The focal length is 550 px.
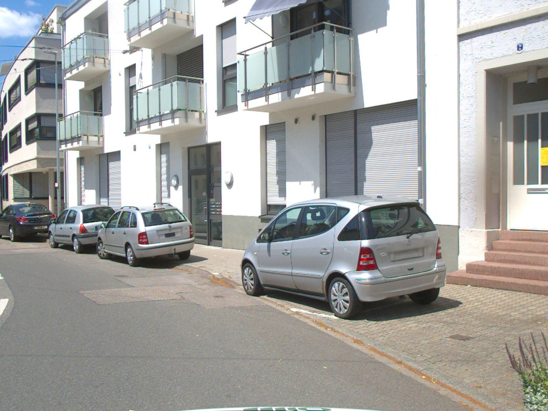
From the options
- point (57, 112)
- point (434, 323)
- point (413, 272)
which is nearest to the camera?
point (434, 323)

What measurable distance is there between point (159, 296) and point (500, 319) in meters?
5.27

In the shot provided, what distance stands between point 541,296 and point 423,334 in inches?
117

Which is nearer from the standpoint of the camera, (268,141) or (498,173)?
(498,173)

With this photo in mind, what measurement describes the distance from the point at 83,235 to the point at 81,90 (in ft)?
36.6

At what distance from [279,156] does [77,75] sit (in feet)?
43.8

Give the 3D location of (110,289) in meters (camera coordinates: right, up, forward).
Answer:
(-3.01, -1.46, 10.08)

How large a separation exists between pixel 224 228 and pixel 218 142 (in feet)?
8.46

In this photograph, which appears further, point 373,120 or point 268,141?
point 268,141

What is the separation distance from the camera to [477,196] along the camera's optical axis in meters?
10.2

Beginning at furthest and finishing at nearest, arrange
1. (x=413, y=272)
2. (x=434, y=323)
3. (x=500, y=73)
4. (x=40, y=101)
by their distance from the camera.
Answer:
(x=40, y=101), (x=500, y=73), (x=413, y=272), (x=434, y=323)

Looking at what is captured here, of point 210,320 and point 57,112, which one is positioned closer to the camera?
point 210,320

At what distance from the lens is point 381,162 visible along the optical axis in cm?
1206

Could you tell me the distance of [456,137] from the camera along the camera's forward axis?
34.1 ft

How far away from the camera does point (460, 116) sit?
1036 centimetres

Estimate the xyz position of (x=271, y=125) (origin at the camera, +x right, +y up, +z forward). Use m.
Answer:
(-0.07, 2.08, 15.01)

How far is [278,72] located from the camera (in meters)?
12.9

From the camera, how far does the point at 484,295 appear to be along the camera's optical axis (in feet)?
28.0

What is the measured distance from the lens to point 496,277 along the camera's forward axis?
9209 mm

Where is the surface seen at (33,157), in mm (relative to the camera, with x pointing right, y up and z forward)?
(-14723, 2797, 33348)

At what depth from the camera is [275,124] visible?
14883 millimetres

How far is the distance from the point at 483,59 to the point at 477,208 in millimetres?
2566

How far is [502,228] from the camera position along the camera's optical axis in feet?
33.6
